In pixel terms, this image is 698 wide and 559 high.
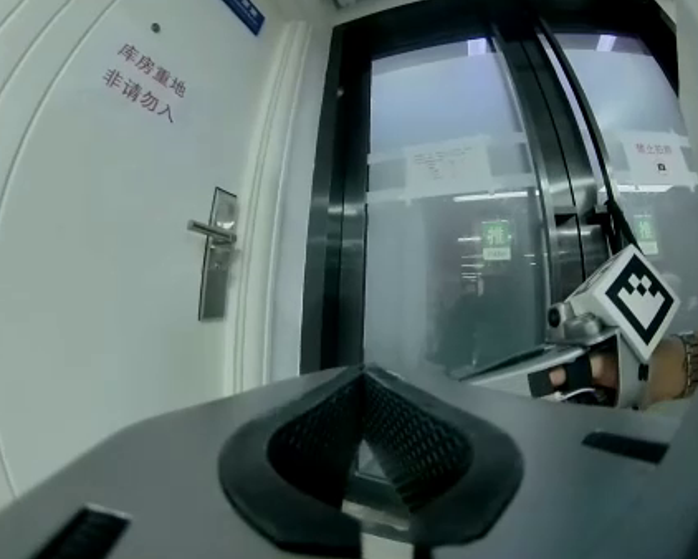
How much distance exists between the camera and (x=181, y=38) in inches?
15.15

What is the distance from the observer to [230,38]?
1.682 feet

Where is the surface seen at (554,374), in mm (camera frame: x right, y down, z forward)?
(138, 69, 138)

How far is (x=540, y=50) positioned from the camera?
66.3cm

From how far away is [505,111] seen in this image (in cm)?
75.4

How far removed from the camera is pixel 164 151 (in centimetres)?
43.8

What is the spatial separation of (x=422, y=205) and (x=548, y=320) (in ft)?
2.503

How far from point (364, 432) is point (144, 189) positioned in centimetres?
58.7

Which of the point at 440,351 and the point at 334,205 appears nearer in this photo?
the point at 440,351

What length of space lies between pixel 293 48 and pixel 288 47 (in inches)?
0.83

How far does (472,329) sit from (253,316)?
2.253 ft

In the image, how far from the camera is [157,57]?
1.166ft

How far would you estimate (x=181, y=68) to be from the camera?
416 millimetres

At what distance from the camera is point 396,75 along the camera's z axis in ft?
3.181

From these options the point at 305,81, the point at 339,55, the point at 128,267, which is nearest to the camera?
the point at 128,267

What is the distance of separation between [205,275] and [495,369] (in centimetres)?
61.1

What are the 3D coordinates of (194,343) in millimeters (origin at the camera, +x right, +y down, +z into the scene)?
(-368, 160, 549)

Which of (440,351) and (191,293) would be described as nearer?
(191,293)

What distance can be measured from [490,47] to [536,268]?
3.494 ft

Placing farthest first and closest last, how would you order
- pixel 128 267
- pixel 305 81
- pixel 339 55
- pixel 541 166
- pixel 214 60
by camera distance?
1. pixel 339 55
2. pixel 305 81
3. pixel 541 166
4. pixel 214 60
5. pixel 128 267

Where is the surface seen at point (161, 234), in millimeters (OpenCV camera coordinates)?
(-406, -87, 463)

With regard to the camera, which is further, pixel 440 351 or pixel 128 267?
pixel 440 351

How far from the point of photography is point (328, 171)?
94.8cm
